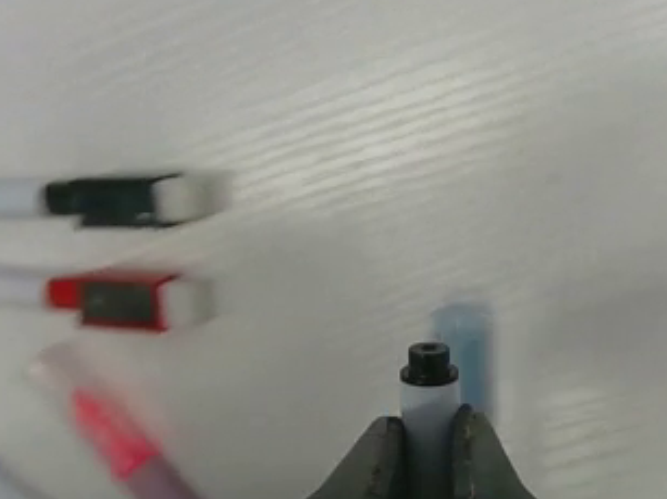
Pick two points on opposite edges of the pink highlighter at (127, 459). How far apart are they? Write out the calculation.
Physical size ≈ 1.3 cm
Opposite edges: (111, 474), (151, 440)
Size in pixels = √((151 − 111)² + (474 − 440)²) = 52 px
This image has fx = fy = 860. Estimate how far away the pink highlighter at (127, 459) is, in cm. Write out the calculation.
Depth = focal length × physical size / size in pixels = 860 × 1.3 / 52 = 21.5 cm
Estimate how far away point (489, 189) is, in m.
0.19
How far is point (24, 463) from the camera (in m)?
0.23
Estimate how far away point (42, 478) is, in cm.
23.5
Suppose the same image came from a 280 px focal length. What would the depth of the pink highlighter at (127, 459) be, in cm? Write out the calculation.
Depth = focal length × physical size / size in pixels = 280 × 1.3 / 52 = 7.0 cm
